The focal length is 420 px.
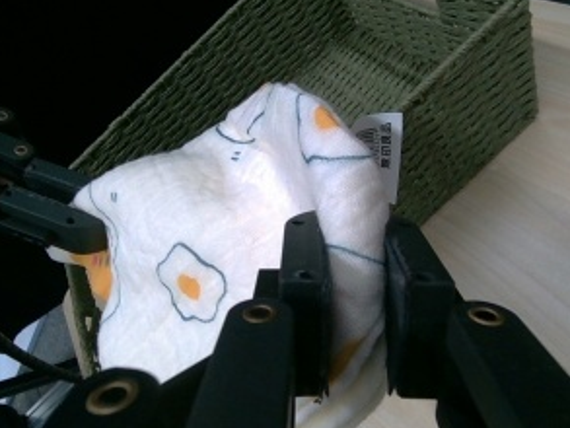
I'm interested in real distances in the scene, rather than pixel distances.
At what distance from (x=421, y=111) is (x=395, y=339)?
0.732 feet

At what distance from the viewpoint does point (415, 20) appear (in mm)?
390

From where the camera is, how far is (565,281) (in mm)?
277

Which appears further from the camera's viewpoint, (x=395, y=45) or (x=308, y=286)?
(x=395, y=45)

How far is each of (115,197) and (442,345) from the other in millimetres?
136

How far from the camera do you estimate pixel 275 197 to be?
0.136m

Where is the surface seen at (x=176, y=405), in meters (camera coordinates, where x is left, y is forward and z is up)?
(0.016, 0.061, -0.028)

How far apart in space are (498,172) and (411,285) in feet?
1.012

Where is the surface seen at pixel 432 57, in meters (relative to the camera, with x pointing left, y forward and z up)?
(-0.146, 0.409, 0.154)

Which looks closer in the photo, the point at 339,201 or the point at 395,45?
the point at 339,201

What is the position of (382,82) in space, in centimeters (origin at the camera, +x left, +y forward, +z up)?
(-10.3, 44.2, 13.9)

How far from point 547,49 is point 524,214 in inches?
6.61

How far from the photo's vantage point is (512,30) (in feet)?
0.891

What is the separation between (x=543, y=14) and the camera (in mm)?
387

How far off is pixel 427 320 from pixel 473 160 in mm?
291

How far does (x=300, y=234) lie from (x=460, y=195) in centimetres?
29.1

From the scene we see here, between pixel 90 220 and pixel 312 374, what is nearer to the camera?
pixel 312 374

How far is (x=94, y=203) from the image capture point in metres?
0.176

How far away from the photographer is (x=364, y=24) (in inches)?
19.03

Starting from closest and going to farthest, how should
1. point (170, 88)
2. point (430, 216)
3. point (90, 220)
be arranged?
point (90, 220) → point (430, 216) → point (170, 88)

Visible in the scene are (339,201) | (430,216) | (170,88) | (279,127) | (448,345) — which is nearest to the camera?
(448,345)

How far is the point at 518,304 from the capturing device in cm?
28.5

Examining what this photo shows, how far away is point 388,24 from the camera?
43.8 cm
